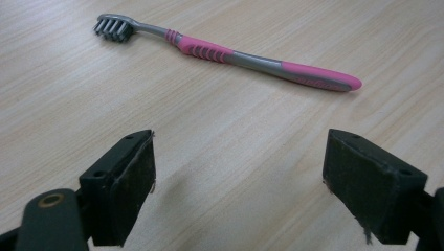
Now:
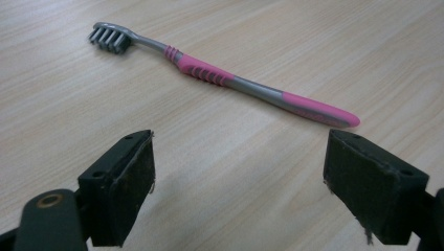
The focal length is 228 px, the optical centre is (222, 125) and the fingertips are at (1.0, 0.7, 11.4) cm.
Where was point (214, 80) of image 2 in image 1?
[214, 57]
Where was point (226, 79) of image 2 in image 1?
[226, 54]
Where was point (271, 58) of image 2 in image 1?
[270, 33]
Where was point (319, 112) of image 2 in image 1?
[320, 77]
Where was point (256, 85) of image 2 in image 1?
[255, 58]
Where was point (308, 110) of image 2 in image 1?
[308, 76]
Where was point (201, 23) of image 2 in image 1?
[199, 8]
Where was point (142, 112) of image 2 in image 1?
[148, 92]
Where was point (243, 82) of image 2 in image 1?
[242, 55]
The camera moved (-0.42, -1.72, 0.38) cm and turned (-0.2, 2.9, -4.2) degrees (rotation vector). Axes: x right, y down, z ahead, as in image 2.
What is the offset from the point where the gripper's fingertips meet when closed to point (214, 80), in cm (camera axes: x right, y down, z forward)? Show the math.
In image 1: (214, 57)
Lens distortion: small
With the camera's turn undone = (214, 57) rotated by (0.2, -2.9, 4.2) degrees = (207, 55)
Disparity in y = 55 − 80 = -25 px
Pixels from centre = 55 − 125 = -70 px
Depth = (focal length × move down − pixels from centre × move ahead) / disparity = (228 × (-1.72) − (-70) × 0.38) / (-25) = (-392.16 − (-26.6)) / (-25) = -365.56 / (-25) = 14.6 cm
Right of the camera = (x − centre x) × depth / focal length = (214 − 222) × 14.6 / 228 = -0.5 cm
Down from the camera = (y − centre y) × depth / focal length = (80 − 125) × 14.6 / 228 = -2.9 cm
Offset = (right, down, depth) − fingertips = (-0.5, -2.9, 14.6) − (1.0, 0.7, 11.4) = (-1.5, -3.6, 3.2) cm
Is that point where the fingertips would close? no
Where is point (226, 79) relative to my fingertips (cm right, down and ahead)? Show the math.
In image 1: (226, 54)
Lens distortion: small
With the camera's turn undone = (226, 54) rotated by (0.2, -2.9, 4.2) degrees = (220, 53)
Disparity in y = 53 − 79 = -26 px
Pixels from centre = 53 − 125 = -72 px
Depth = (focal length × move down − pixels from centre × move ahead) / disparity = (228 × (-1.72) − (-72) × 0.38) / (-26) = (-392.16 − (-27.36)) / (-26) = -364.8 / (-26) = 14.0 cm
Right of the camera = (x − centre x) × depth / focal length = (226 − 222) × 14.0 / 228 = 0.2 cm
Down from the camera = (y − centre y) × depth / focal length = (79 − 125) × 14.0 / 228 = -2.8 cm
Offset = (right, down, depth) − fingertips = (0.2, -2.8, 14.0) − (1.0, 0.7, 11.4) = (-0.8, -3.5, 2.6) cm
Is that point where the fingertips would close? no
